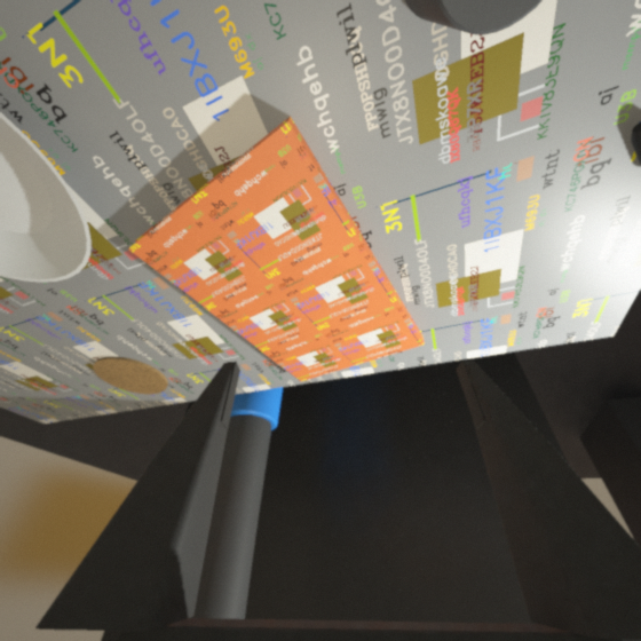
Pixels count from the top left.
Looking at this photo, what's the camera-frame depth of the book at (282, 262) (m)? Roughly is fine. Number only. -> 0.24
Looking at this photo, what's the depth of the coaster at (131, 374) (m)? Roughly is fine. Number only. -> 0.42
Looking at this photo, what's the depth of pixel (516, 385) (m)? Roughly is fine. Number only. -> 0.64
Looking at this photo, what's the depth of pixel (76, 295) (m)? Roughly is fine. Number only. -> 0.30
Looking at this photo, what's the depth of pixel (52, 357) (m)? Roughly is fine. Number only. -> 0.40
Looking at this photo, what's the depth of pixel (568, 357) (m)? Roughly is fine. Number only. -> 1.71
